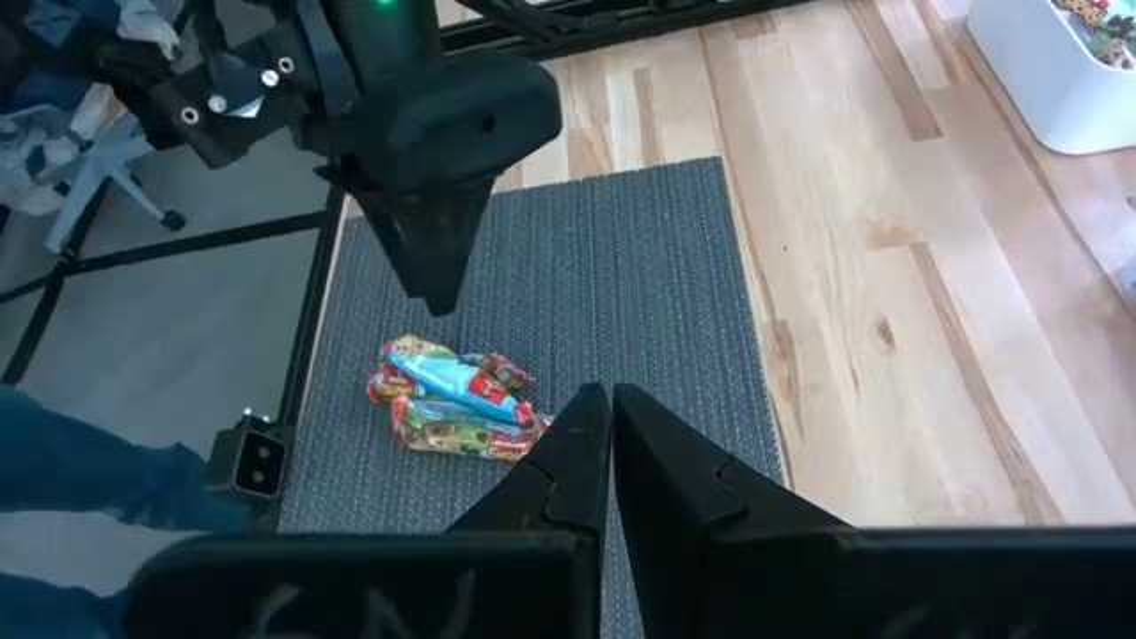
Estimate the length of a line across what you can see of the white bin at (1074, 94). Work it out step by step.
Real size ≈ 6.7 cm
Opposite edges: (1022, 112), (1080, 43)
Apparent size = √((1080 - 1022)² + (112 - 43)²) = 90 px
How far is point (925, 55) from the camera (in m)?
0.502
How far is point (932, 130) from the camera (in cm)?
46.2
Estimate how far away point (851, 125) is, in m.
0.483
